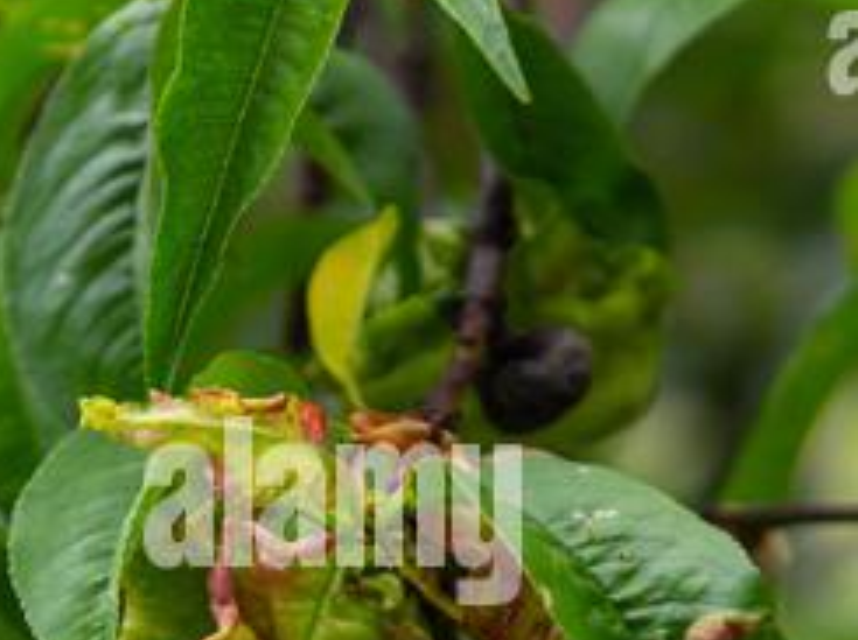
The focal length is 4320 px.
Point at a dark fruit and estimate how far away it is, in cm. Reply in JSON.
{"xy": [537, 379], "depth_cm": 62.7}
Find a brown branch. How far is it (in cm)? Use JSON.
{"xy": [495, 187], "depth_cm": 64.8}
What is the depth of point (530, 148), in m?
0.629
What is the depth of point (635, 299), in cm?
64.3
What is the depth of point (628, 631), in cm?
51.8
